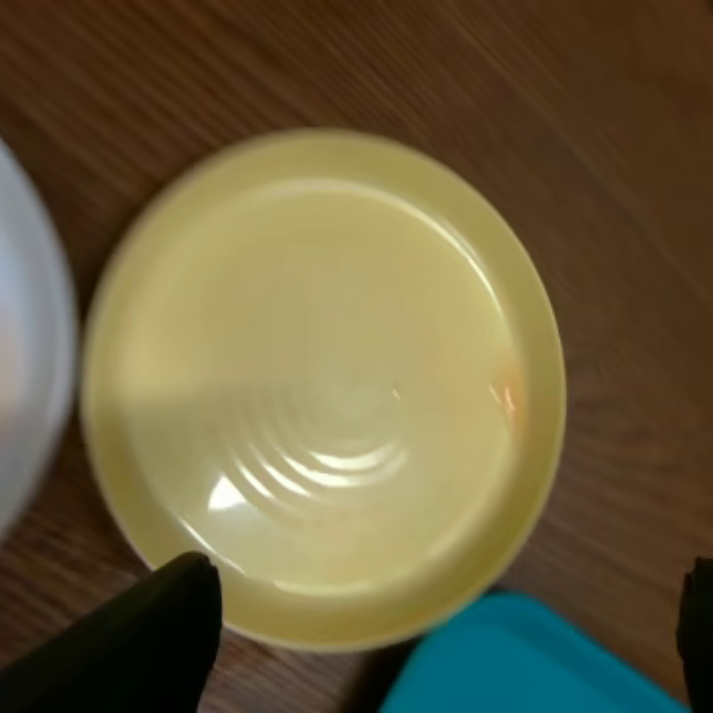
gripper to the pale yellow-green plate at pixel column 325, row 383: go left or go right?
left

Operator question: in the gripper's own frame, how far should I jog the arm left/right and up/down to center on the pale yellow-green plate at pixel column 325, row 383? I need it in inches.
left: 1.9 inches / down: 1.8 inches

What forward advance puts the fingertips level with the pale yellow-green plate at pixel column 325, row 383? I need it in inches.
5.8 inches

